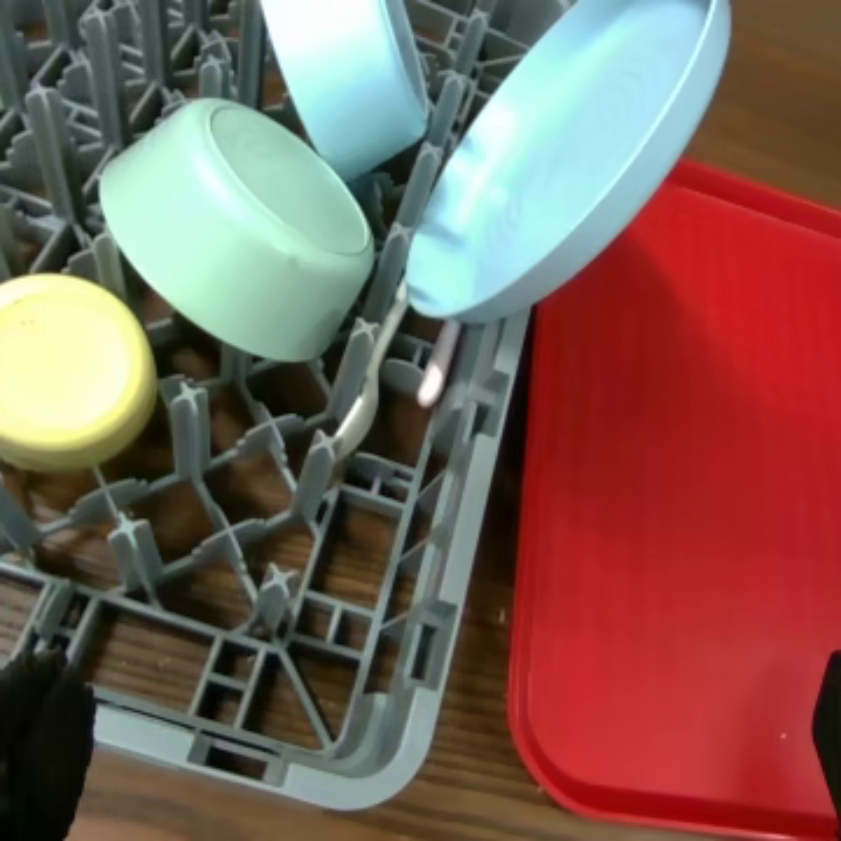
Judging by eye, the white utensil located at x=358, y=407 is 332 mm from the camera.
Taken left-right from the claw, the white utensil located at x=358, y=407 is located 42 mm left.
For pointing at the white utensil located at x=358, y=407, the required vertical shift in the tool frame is down.
